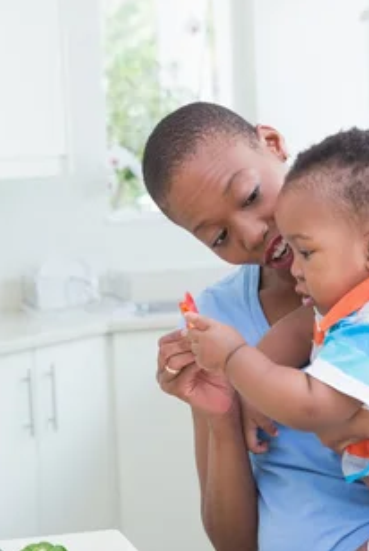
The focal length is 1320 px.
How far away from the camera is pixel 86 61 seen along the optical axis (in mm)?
4670

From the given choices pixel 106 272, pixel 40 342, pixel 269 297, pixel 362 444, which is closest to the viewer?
pixel 362 444

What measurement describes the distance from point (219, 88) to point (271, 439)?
10.9 feet

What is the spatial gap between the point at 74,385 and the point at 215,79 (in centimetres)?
152

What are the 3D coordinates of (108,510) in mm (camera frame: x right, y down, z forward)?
(-232, 716, 4081)

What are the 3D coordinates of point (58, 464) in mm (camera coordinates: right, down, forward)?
(-372, 555, 3937)

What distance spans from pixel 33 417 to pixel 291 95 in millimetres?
1709

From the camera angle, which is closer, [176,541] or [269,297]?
[269,297]

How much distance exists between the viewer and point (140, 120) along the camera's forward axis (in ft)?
15.8

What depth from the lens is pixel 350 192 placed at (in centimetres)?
151

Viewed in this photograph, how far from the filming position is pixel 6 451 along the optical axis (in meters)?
3.78

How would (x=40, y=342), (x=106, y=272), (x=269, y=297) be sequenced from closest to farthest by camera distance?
(x=269, y=297)
(x=40, y=342)
(x=106, y=272)

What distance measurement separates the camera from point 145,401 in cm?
408

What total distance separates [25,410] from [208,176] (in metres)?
2.25

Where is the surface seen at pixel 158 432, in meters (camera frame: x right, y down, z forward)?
(-0.08, 0.48, 4.11)

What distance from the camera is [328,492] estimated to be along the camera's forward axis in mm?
1683

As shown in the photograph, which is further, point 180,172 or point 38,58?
point 38,58

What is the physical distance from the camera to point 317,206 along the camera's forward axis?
152 centimetres

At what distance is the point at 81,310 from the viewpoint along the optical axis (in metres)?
4.33

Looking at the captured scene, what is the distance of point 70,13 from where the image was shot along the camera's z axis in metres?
4.64

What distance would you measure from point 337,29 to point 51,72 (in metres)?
1.31

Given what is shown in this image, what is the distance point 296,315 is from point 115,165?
3067 millimetres

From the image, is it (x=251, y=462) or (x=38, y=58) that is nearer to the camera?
(x=251, y=462)
